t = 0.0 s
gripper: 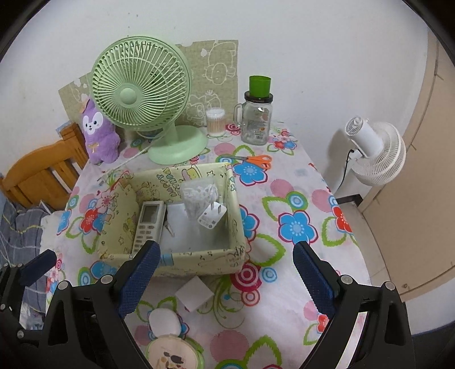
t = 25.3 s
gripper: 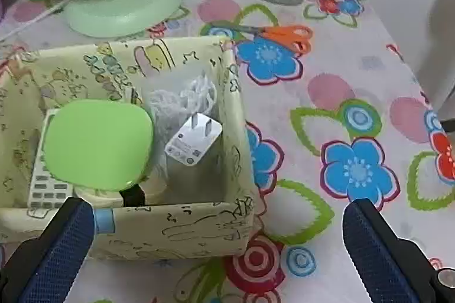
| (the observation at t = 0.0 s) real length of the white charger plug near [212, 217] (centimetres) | 4.5 |
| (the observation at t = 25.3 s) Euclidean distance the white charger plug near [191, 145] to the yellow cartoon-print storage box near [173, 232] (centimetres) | 7.7 |
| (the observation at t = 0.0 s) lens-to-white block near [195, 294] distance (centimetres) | 22.0 |
